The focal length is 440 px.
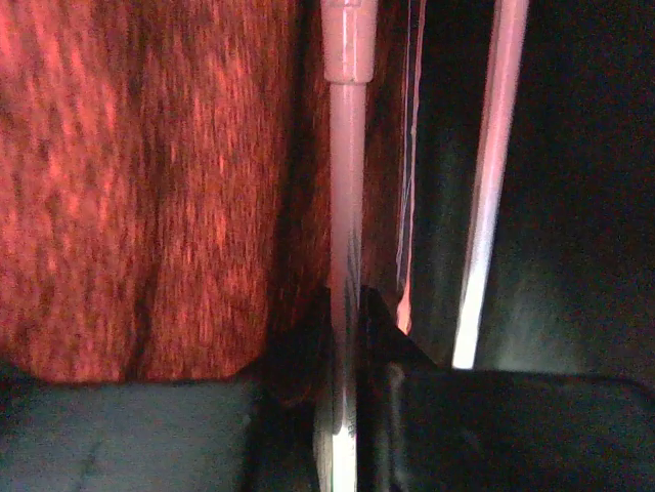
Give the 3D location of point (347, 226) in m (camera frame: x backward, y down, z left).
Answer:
(-0.103, -0.005, -0.005)

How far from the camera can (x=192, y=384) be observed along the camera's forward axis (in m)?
0.034

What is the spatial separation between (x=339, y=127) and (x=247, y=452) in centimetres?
7.5

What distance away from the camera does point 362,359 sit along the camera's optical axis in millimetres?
85

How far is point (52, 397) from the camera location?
34 mm

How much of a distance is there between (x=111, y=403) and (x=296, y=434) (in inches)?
0.93

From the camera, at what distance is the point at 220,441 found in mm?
31

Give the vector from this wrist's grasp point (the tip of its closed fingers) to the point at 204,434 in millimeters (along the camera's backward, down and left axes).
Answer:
(118, -4, 9)

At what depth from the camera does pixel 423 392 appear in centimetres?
3.2

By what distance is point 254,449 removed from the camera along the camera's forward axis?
36 mm

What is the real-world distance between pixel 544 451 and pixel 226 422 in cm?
2.2

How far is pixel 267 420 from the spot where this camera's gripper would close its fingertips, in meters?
0.108

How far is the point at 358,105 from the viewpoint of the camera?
0.095 m

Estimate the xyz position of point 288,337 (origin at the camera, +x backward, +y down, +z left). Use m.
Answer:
(-0.098, 0.020, 0.009)

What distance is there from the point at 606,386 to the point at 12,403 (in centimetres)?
4.5

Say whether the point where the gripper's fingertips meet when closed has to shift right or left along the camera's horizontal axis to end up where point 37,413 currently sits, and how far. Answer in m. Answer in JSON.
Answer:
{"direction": "left", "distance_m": 0.022}

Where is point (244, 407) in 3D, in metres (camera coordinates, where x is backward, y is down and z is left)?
(-0.034, 0.012, 0.006)

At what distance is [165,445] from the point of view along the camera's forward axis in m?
0.031

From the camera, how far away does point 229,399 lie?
1.30 inches
